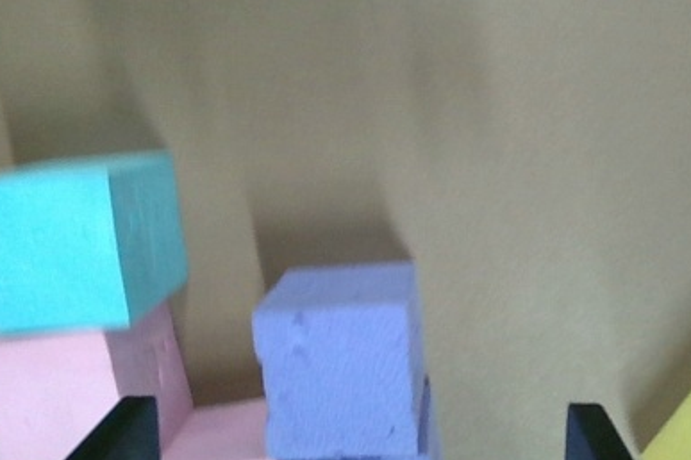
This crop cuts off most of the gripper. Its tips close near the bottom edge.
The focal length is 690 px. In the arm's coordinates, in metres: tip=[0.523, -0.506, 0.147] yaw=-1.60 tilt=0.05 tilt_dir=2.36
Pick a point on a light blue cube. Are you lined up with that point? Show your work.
Light blue cube: pixel (74, 241)
Spot straight below the gripper: (387, 318)
Offset right in the picture ≈ -0.116 m
Offset up in the picture ≈ 0.029 m
Picture right, in the arm's axes = (cos(yaw), sin(yaw)) = (cos(-1.60), sin(-1.60)) = (-0.029, -1.000)
Picture up, in the arm's axes = (-sin(yaw), cos(yaw)) = (1.000, -0.029)
Move = offset right × picture right + offset up × picture up = -0.116 × (-0.029, -1.000) + 0.029 × (1.000, -0.029) = (0.032, 0.115) m
New position = tip + move = (0.523, -0.506) + (0.032, 0.115) = (0.555, -0.391) m
Length of the move = √(0.032² + 0.115²) = 0.119 m
Lined up (within 0.02 m)? 0.119 ≥ 0.02, so no
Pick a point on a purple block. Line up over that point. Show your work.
Purple block: pixel (336, 328)
Spot straight below the gripper: (387, 318)
Offset right in the picture ≈ -0.019 m
Offset up in the picture ≈ -0.004 m
Picture right, in the arm's axes = (cos(yaw), sin(yaw)) = (cos(-1.60), sin(-1.60)) = (-0.029, -1.000)
Picture up, in the arm's axes = (-sin(yaw), cos(yaw)) = (1.000, -0.029)
Move = offset right × picture right + offset up × picture up = -0.019 × (-0.029, -1.000) + (-0.004) × (1.000, -0.029) = (-0.003, 0.019) m
New position = tip + move = (0.523, -0.506) + (-0.003, 0.019) = (0.520, -0.487) m
Length of the move = √((-0.003)² + 0.019²) = 0.019 m
Lined up before moving (within 0.02 m)? 0.019 < 0.02, so yes
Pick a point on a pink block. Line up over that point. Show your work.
Pink block: pixel (41, 391)
Spot straight below the gripper: (387, 318)
Offset right in the picture ≈ -0.135 m
Offset up in the picture ≈ -0.031 m
Picture right, in the arm's axes = (cos(yaw), sin(yaw)) = (cos(-1.60), sin(-1.60)) = (-0.029, -1.000)
Picture up, in the arm's axes = (-sin(yaw), cos(yaw)) = (1.000, -0.029)
Move = offset right × picture right + offset up × picture up = -0.135 × (-0.029, -1.000) + (-0.031) × (1.000, -0.029) = (-0.027, 0.136) m
New position = tip + move = (0.523, -0.506) + (-0.027, 0.136) = (0.496, -0.370) m
Length of the move = √((-0.027)² + 0.136²) = 0.139 m
Lined up before moving (within 0.02 m)? 0.139 ≥ 0.02, so no
